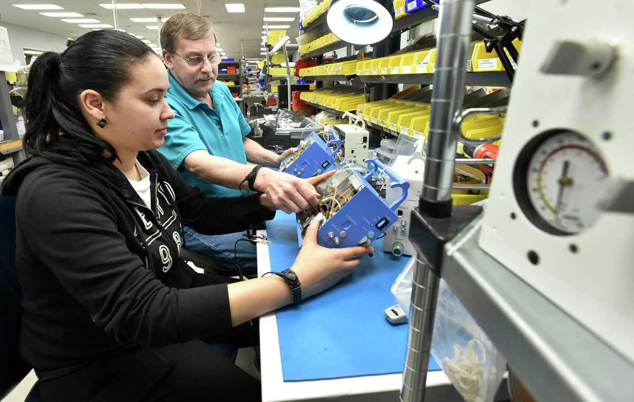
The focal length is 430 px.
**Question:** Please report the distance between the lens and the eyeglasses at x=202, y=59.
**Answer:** 134.3 cm.

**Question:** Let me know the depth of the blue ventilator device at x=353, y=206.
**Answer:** 82.9 cm.

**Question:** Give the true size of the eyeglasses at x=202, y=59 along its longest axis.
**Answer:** 14.9 cm.

